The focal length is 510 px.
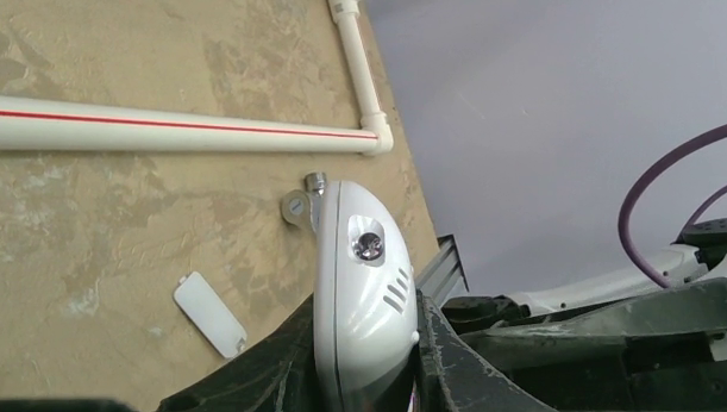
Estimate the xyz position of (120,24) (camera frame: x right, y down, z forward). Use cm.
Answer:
(-15.7, -11.7, 34.5)

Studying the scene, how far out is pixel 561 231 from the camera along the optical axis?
0.766 m

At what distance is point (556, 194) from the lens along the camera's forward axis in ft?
2.491

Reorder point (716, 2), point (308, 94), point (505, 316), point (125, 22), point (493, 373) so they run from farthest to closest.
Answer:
point (716, 2) > point (308, 94) > point (505, 316) > point (125, 22) > point (493, 373)

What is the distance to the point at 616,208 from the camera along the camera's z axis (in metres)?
0.729

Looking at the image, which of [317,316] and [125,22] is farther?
[125,22]

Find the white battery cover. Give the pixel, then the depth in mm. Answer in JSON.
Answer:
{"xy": [210, 313], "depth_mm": 345}

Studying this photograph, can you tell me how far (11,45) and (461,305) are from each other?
0.416 metres

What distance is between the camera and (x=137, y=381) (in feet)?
0.953

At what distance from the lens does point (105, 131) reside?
28.8cm

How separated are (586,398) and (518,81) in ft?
2.028

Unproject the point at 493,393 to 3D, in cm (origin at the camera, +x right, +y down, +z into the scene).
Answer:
(2.0, 2.9, 7.7)

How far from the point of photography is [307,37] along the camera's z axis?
1.868 ft

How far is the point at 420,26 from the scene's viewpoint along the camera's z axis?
2.574ft

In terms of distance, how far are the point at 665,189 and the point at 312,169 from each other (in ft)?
1.718

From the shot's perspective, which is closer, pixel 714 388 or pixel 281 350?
pixel 281 350

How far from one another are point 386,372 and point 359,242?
0.085 ft

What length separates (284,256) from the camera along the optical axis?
0.437 meters
